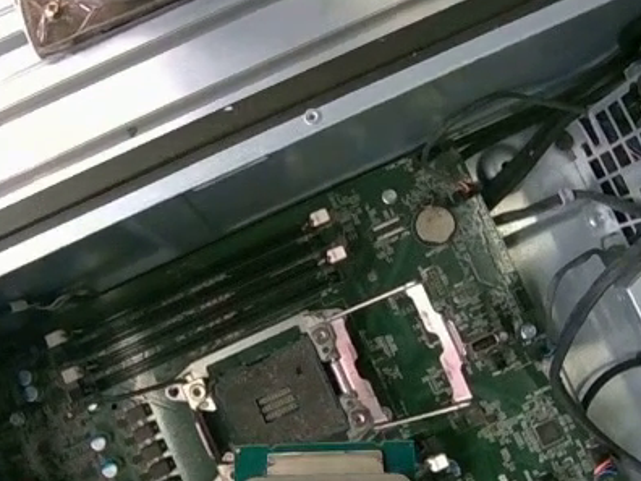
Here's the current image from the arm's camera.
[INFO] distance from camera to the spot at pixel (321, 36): 376 mm
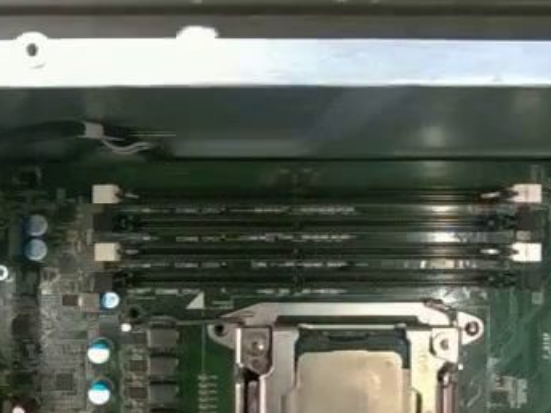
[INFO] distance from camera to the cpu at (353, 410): 232 mm
